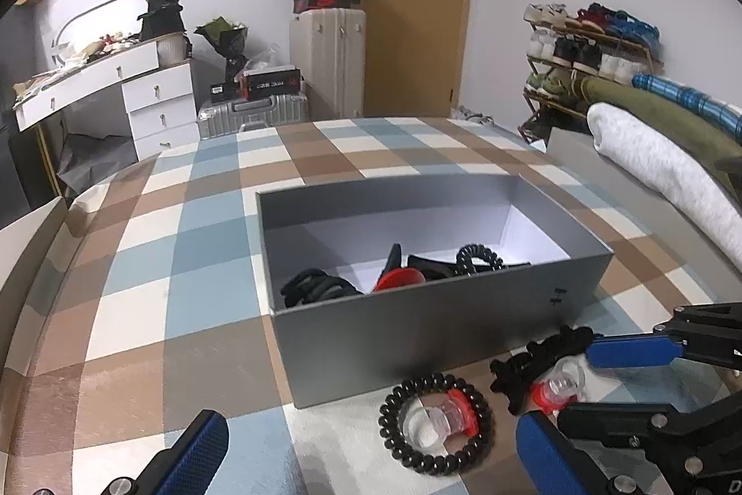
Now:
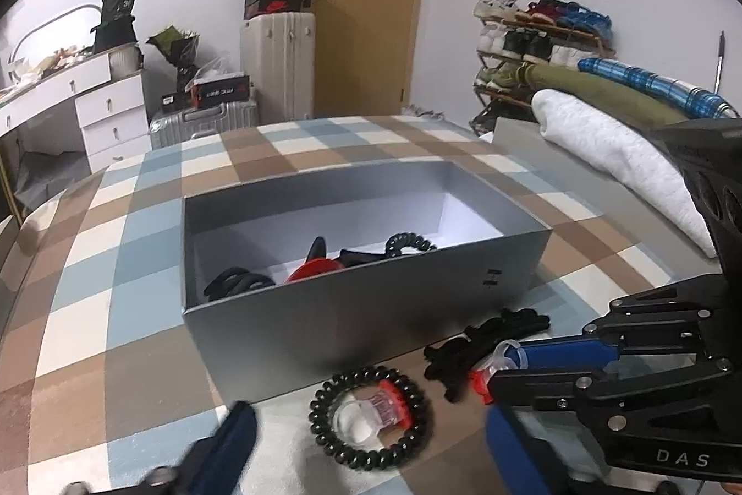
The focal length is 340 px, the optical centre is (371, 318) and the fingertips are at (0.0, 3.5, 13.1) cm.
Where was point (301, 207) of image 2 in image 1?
[371, 211]
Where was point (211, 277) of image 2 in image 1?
[288, 277]
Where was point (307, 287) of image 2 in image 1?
[393, 298]
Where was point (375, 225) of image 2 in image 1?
[443, 233]
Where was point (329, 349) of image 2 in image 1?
[403, 356]
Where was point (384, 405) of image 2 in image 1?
[453, 413]
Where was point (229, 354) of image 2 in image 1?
[312, 356]
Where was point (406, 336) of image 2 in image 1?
[473, 346]
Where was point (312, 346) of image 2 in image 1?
[389, 352]
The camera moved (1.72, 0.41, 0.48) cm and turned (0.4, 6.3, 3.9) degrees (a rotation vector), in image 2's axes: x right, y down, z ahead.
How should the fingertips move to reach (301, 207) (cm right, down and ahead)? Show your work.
In image 1: (371, 211)
Lens distortion: too large to triangulate
Estimated depth: about 19.5 cm
Right of the camera: about -4.2 cm
Down from the camera: about -6.7 cm
Offset = (right, down, depth) - fingertips = (-4.2, -6.7, 19.5) - (0.0, 3.5, 13.1) = (-4.2, -10.2, 6.4) cm
Between the fingers? no
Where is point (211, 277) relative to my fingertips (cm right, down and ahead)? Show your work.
In image 1: (288, 277)
Lens distortion: too large to triangulate
Estimated depth: about 19.6 cm
Right of the camera: about -10.1 cm
Down from the camera: about -2.6 cm
Offset = (right, down, depth) - fingertips = (-10.1, -2.6, 19.6) - (0.0, 3.5, 13.1) = (-10.1, -6.1, 6.5) cm
Between the fingers? no
